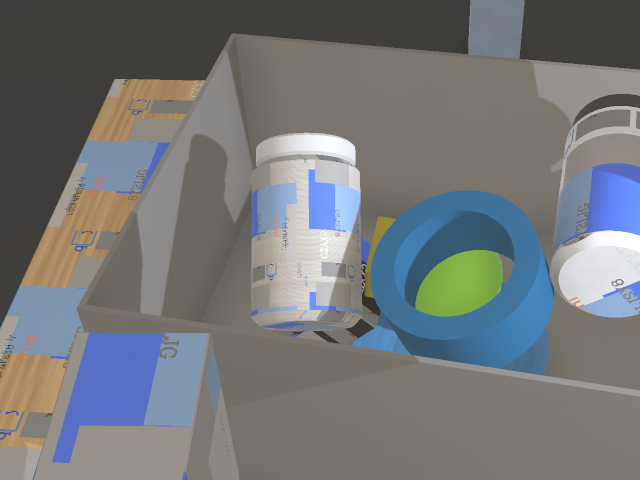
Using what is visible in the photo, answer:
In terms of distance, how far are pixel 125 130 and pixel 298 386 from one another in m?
0.487

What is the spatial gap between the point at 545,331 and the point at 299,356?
0.252 m

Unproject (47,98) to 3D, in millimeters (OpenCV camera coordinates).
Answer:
(-699, -363, 2602)

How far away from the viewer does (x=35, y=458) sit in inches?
28.68

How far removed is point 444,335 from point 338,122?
0.287m

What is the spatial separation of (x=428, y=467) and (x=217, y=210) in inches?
11.54

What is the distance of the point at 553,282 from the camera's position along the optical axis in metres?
0.634

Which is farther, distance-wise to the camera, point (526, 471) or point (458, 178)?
point (458, 178)

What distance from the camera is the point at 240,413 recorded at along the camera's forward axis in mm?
630

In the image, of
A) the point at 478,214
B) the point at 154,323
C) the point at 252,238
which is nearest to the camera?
the point at 154,323

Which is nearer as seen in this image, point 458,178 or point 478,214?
point 478,214

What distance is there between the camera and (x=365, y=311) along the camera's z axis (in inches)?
28.69

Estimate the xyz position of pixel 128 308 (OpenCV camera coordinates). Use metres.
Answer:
(-0.125, 0.045, 0.663)

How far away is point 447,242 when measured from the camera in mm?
673

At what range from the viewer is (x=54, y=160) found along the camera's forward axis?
2.415m

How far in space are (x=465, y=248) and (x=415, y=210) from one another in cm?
5.0

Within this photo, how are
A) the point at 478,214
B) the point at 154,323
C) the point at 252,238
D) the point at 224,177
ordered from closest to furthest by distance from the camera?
1. the point at 154,323
2. the point at 478,214
3. the point at 252,238
4. the point at 224,177

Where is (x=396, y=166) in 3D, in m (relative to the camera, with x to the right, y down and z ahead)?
(0.064, -0.062, 0.852)

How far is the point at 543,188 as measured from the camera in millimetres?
829

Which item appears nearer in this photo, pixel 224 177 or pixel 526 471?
pixel 526 471

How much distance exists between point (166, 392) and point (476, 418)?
0.753 ft

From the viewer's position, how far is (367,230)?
874mm

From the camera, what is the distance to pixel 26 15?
2907 millimetres
